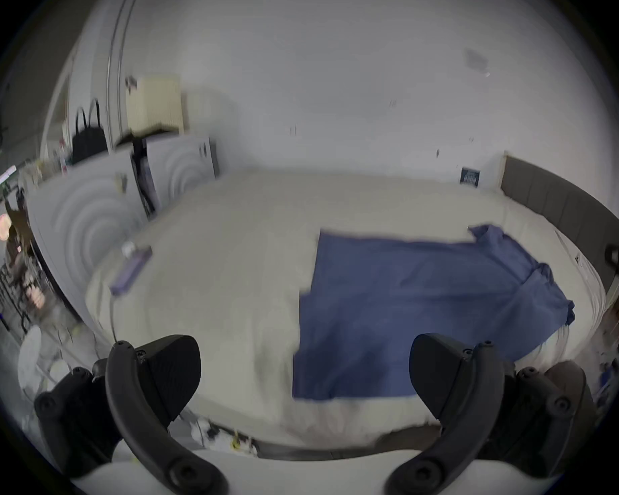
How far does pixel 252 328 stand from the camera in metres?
0.247

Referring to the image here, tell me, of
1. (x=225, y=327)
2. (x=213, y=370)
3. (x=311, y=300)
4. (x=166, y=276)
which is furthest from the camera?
(x=166, y=276)

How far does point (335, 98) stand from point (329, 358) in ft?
4.329

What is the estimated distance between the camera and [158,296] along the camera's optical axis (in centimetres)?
29.2

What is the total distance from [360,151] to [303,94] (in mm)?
538

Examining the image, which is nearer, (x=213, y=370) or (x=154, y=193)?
(x=213, y=370)

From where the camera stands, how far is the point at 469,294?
25.7 centimetres

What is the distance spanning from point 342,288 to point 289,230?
23.9 cm

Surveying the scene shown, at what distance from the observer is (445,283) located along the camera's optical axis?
288 millimetres

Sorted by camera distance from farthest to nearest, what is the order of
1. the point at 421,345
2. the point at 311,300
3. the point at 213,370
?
the point at 311,300 → the point at 213,370 → the point at 421,345

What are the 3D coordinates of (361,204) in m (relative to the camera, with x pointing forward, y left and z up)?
(0.630, -0.181, 0.150)

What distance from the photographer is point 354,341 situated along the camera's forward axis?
0.225 meters

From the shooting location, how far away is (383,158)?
3.617 feet

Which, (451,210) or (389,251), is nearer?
(389,251)

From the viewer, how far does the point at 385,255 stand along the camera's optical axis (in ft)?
1.212

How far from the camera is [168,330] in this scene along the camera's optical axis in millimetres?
233

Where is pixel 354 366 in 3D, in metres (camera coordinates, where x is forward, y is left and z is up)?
(0.198, -0.055, -0.144)

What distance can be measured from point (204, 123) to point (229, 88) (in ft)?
1.122

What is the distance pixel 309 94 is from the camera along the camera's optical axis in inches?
37.87

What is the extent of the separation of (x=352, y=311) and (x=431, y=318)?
12.6 cm

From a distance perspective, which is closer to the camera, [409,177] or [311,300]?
[311,300]

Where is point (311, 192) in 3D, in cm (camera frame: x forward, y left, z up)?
(76.9, -0.9, 22.8)

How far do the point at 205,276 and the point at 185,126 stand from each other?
1.580 meters
